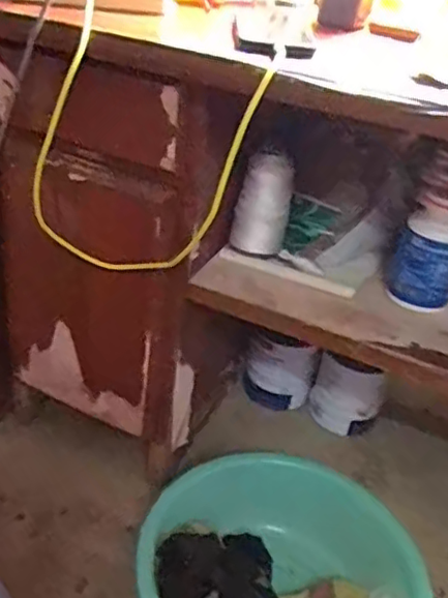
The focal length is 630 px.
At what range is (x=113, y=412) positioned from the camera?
35.96 inches

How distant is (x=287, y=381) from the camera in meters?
1.125

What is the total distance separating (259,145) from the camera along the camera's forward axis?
0.757 meters

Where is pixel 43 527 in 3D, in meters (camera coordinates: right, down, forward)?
(-0.278, 0.352, 0.947)

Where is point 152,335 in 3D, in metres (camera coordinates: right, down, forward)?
(-0.095, 0.049, 0.829)

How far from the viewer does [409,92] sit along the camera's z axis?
0.572 metres

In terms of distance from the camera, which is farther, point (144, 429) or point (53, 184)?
point (144, 429)

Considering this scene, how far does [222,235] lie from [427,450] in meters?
0.580

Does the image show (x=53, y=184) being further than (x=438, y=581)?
No

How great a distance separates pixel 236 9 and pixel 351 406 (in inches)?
25.80

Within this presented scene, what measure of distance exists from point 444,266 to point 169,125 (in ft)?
1.142

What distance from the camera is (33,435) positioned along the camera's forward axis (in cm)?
107.2

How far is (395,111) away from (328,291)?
0.258m

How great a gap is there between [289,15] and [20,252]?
0.485 m

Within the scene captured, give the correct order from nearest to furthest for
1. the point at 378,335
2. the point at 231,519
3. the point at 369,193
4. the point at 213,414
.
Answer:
the point at 378,335
the point at 369,193
the point at 231,519
the point at 213,414

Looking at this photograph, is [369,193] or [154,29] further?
[369,193]

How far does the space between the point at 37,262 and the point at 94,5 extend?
0.334 m

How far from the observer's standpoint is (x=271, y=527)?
0.878m

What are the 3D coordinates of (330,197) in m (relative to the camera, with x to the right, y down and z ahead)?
(0.132, -0.126, 0.805)

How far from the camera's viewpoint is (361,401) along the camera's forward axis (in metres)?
1.100

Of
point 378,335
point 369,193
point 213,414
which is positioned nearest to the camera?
point 378,335

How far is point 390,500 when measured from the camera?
3.379 feet

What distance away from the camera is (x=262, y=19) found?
33.95 inches
